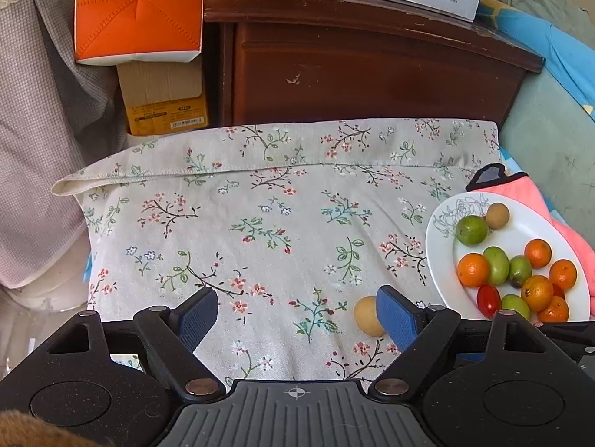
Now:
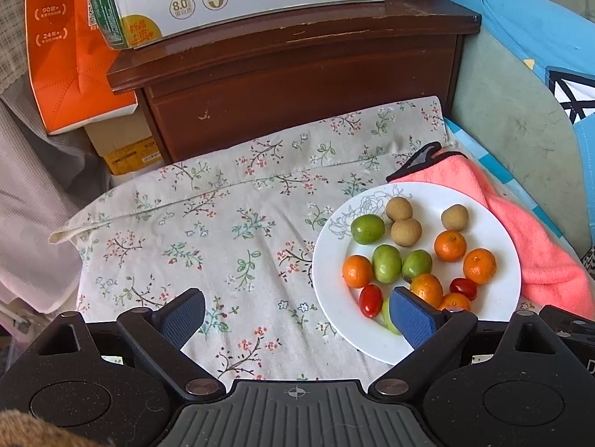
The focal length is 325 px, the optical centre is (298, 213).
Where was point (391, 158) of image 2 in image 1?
[459, 170]
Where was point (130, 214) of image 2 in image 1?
[176, 174]
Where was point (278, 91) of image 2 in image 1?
[374, 77]
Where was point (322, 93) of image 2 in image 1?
[411, 92]
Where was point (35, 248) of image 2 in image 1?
[19, 202]
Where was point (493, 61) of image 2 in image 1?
[551, 101]
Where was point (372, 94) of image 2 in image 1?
[449, 106]
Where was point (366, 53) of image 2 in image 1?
[458, 65]
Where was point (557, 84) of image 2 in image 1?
out of view
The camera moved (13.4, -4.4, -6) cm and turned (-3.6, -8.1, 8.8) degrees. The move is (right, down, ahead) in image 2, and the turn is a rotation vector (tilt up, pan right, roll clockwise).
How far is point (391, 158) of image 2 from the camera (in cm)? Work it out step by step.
In image 1: (459, 170)
Lens distortion: too large to triangulate
Depth ~ 41.7 cm
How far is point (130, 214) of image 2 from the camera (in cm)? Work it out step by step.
In image 1: (176, 174)
Lens distortion: too large to triangulate
Depth ~ 38.1 cm
